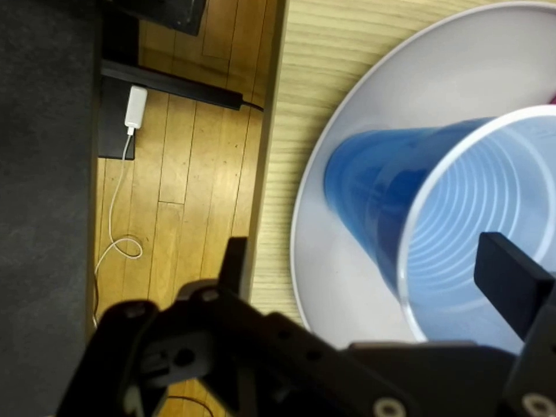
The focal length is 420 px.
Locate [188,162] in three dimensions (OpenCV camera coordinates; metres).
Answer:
(-0.199, -0.103, 0.947)

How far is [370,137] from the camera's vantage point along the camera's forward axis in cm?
21.2

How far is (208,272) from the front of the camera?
101.9 centimetres

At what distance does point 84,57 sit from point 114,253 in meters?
0.872

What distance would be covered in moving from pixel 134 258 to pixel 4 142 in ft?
2.811

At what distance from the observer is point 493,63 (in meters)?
0.241

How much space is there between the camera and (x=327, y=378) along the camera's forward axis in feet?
0.254

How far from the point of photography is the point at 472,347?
3.79 inches

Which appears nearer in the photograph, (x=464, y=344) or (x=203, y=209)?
(x=464, y=344)

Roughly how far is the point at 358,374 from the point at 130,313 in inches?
2.32

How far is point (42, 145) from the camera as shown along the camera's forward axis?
171mm

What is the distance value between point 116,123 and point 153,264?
0.345 m

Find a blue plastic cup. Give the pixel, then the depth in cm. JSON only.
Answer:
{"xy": [378, 190], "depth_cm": 16.3}

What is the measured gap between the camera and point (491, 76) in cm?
24.4

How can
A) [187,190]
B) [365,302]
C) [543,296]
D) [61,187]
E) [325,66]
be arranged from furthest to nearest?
[187,190] > [365,302] > [325,66] > [61,187] > [543,296]

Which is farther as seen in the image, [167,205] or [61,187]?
[167,205]

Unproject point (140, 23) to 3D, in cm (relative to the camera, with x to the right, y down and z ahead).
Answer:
(-27.8, -37.5, 86.4)

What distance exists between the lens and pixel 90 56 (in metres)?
0.167
